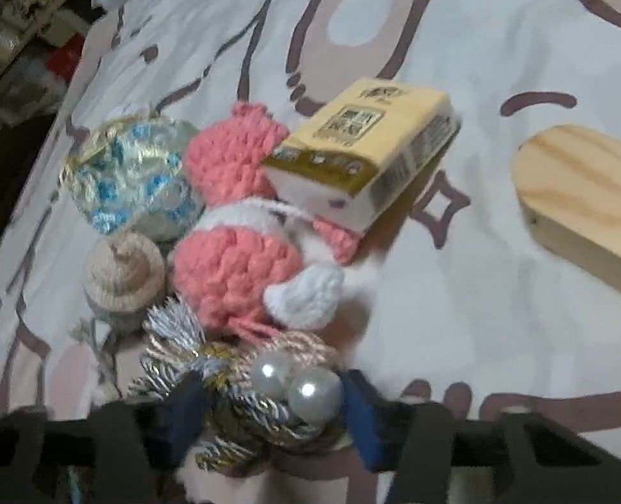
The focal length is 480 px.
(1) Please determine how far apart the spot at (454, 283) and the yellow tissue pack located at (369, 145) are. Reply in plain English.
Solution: I'd say 6.3cm.
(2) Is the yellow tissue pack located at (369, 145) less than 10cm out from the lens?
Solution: no
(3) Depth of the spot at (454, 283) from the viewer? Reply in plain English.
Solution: Depth: 17.7cm.
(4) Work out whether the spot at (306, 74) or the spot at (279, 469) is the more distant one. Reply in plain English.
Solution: Probably the spot at (306, 74).
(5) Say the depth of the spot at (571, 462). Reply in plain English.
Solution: 7.0cm.
